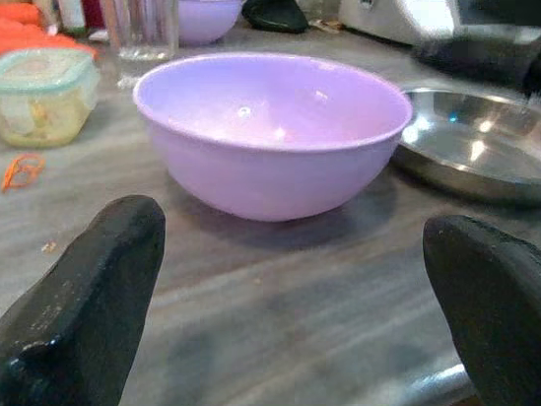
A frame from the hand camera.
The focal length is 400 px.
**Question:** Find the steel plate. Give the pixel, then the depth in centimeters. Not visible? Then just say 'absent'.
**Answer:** (484, 144), 30.1 cm

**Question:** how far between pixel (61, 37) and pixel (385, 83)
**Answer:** approximately 36.5 cm

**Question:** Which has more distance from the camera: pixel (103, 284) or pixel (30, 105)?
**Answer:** pixel (30, 105)

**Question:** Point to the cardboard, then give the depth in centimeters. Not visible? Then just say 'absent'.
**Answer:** absent

